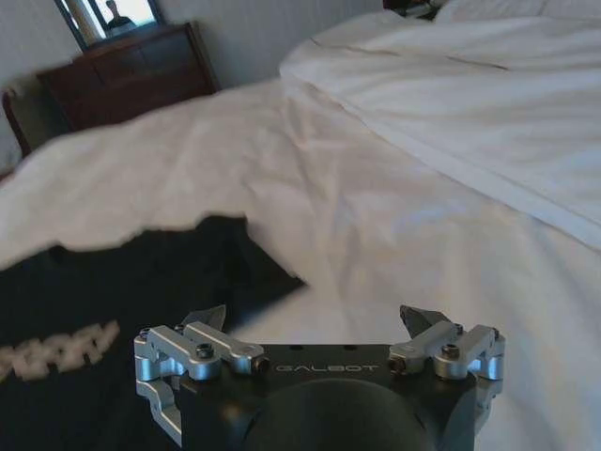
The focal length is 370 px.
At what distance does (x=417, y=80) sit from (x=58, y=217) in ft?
2.42

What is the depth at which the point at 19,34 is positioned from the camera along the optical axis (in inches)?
111.10

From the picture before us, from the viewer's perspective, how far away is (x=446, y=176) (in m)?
0.49

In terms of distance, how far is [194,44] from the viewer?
264.1 centimetres

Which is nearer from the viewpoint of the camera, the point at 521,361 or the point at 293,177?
the point at 521,361

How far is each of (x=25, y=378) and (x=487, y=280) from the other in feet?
1.60

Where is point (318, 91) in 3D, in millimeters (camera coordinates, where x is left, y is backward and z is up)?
(-61, -952, 351)

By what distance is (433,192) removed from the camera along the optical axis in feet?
1.55

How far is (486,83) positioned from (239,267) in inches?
15.59

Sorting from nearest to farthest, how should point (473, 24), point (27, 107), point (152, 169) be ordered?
point (473, 24) → point (152, 169) → point (27, 107)

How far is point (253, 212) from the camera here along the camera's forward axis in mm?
561

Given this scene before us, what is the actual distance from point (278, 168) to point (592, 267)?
0.47 metres

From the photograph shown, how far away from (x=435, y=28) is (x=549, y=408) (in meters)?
0.74

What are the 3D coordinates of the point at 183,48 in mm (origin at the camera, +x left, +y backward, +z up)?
(805, -2635, 1288)

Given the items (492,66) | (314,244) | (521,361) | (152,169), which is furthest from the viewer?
(152,169)

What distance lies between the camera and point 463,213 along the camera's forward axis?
428 mm

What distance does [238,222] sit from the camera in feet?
1.77

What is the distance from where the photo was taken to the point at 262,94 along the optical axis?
1.21m

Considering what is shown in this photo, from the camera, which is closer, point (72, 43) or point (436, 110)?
point (436, 110)

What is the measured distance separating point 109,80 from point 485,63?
2795 mm

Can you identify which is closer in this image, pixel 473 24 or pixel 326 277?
pixel 326 277

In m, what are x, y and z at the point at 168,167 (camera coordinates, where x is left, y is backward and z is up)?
(0.283, -0.820, 0.132)

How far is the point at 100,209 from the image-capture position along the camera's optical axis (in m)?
0.73
